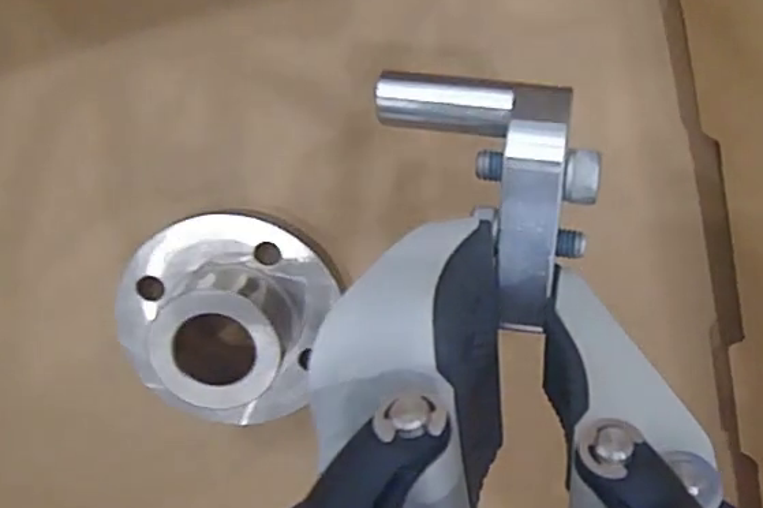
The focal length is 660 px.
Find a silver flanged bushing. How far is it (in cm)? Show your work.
Pixel: (221, 303)
Opposite edges: (192, 411), (251, 216)
Apparent size = sqrt((251 - 192)^2 + (411 - 216)^2) = 204 px
Physical size: about 5.1 cm
Distance = focal length * physical size / apparent size = 660 * 5.1 / 204 = 16.5 cm
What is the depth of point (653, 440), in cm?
9.3
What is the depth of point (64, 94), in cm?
15.2
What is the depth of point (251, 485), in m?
0.19
